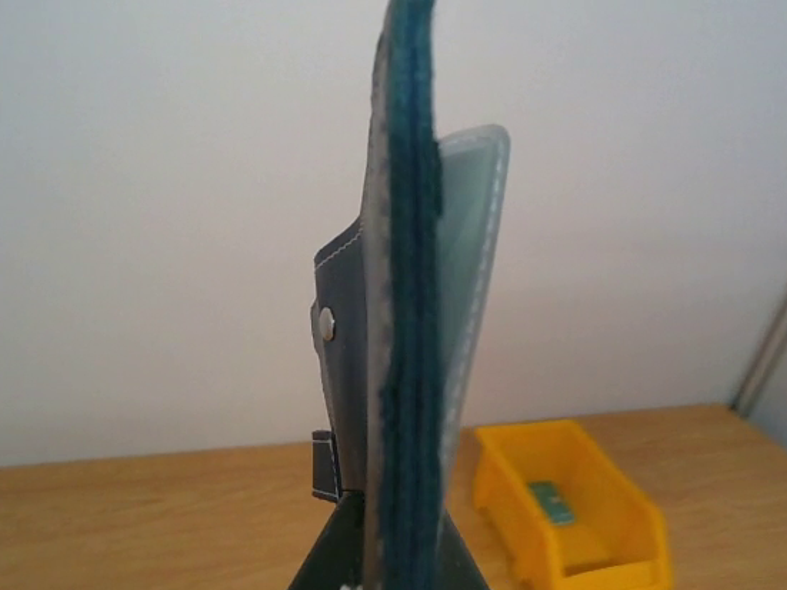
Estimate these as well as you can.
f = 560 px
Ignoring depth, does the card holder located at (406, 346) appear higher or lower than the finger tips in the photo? higher
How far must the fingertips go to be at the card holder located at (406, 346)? approx. 1.6 inches
